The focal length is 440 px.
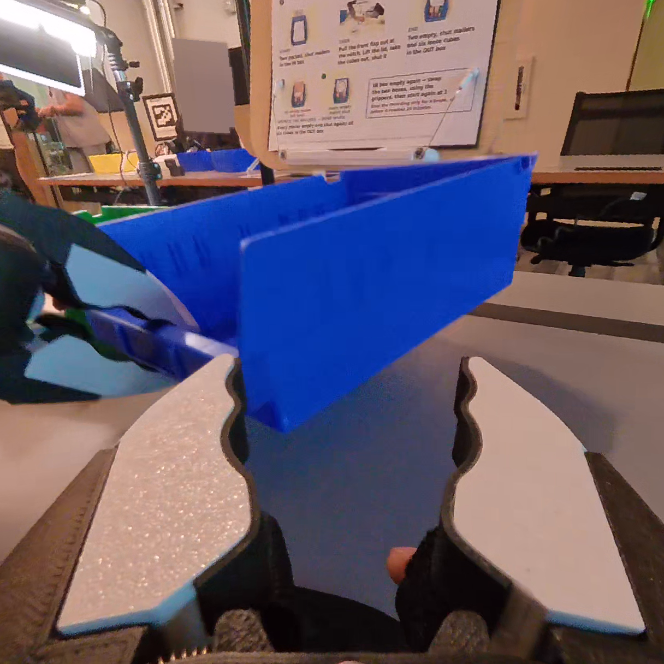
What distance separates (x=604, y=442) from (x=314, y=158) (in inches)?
18.34

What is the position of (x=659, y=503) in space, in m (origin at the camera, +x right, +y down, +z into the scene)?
(0.187, 0.098, 0.230)

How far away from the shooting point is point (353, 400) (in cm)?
34.9

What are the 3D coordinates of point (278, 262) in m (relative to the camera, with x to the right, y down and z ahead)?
(-0.021, -0.027, 0.191)

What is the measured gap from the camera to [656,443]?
27.7cm

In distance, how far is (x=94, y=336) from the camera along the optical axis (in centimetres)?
34.5

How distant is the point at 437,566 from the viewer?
0.073 meters

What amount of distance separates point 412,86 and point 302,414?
440 mm

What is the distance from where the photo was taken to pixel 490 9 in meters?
0.473

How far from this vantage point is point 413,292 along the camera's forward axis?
26.9 cm

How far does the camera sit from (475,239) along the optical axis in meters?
0.307

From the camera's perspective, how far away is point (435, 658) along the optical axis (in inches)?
1.88

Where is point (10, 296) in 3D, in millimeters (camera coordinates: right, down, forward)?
(-100, -9, 146)

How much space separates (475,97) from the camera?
1.594ft
